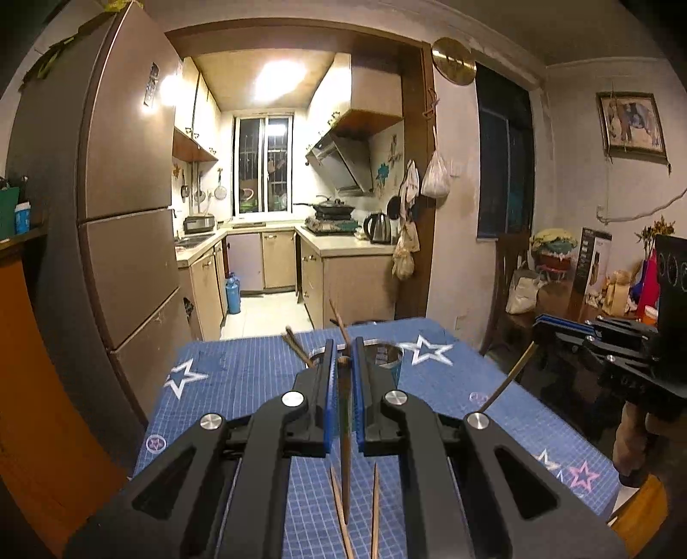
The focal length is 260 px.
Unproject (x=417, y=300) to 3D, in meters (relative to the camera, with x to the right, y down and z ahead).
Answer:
(0.444, 0.098, 1.591)

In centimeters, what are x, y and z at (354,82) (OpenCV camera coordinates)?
(5.4, -123.4, 126.9)

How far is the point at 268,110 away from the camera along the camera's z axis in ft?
8.889

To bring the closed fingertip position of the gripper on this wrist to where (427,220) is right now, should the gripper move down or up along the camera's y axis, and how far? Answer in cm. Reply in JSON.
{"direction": "up", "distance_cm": 39.2}

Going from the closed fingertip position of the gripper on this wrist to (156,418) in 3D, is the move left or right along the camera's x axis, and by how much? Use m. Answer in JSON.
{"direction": "left", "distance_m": 0.370}

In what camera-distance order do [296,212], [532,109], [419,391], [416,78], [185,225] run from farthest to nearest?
[296,212]
[185,225]
[532,109]
[416,78]
[419,391]

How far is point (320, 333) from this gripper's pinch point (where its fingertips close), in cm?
61.5

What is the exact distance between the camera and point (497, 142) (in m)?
1.443

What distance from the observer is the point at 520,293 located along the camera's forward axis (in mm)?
1529

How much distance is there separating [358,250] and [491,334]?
117.9 centimetres

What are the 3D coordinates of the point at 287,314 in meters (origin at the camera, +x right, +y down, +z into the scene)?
(-0.562, 0.286, 2.542)

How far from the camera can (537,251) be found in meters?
1.639

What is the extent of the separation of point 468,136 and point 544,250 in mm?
1041

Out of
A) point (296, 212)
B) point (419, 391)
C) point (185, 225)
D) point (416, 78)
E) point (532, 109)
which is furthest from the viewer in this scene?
point (296, 212)

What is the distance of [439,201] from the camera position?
1346 mm

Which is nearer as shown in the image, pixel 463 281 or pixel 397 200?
pixel 397 200

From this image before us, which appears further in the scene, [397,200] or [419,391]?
[397,200]

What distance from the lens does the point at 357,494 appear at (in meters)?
0.281

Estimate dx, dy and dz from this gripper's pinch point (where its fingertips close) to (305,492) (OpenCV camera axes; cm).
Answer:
(-5.5, 25.5, 15.2)

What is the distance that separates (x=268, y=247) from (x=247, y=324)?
0.917 metres

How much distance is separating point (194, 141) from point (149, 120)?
1.384 metres

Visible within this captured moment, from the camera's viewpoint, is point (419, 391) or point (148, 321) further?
point (148, 321)

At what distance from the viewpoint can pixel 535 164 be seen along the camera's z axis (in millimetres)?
1648

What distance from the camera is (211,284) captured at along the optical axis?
1.845 meters

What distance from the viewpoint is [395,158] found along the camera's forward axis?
167.7 centimetres

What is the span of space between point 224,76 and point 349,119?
1.349 meters

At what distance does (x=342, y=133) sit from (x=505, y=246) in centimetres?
152.6
